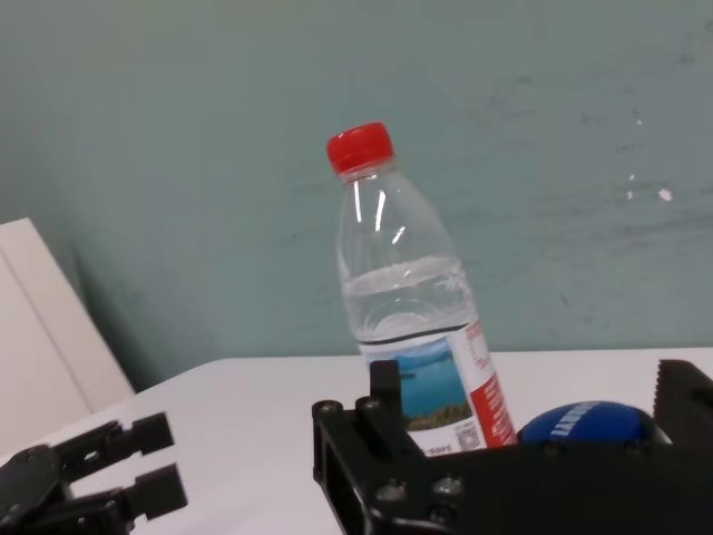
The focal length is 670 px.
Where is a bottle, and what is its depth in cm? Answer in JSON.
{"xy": [409, 305], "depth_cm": 31.5}
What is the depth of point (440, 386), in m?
0.32
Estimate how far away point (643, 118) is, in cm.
50.7
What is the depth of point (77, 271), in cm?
136.6
